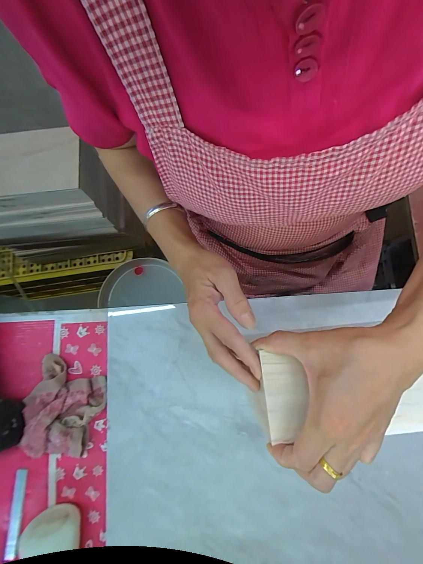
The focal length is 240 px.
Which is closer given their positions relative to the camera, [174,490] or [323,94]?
[323,94]

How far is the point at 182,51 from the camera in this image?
14.0 centimetres

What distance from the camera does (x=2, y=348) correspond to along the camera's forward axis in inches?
14.31

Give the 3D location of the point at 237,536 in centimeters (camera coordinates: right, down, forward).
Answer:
(3.5, 33.4, 31.9)

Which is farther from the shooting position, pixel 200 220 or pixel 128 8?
pixel 200 220

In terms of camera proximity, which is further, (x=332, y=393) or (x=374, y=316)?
(x=374, y=316)

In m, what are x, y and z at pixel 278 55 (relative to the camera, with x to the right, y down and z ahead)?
(0.037, -0.126, 0.135)

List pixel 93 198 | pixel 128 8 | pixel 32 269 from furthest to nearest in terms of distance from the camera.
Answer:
pixel 32 269 → pixel 93 198 → pixel 128 8

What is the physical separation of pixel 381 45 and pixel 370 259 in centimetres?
42.1

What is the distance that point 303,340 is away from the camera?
213 mm

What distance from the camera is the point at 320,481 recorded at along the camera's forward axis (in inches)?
7.58

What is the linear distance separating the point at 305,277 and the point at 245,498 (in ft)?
1.135

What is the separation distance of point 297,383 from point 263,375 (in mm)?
34

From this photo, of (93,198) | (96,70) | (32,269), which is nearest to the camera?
(96,70)

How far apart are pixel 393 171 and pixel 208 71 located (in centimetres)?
14.4

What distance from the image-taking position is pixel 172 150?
195mm

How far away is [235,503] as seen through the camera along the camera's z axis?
1.072ft

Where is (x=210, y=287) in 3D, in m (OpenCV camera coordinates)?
(-0.001, 0.006, 0.259)

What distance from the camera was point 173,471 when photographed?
33.5 centimetres

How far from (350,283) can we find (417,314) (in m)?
0.334

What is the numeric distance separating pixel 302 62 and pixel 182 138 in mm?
88

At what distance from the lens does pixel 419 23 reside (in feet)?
0.378

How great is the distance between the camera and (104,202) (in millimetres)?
522
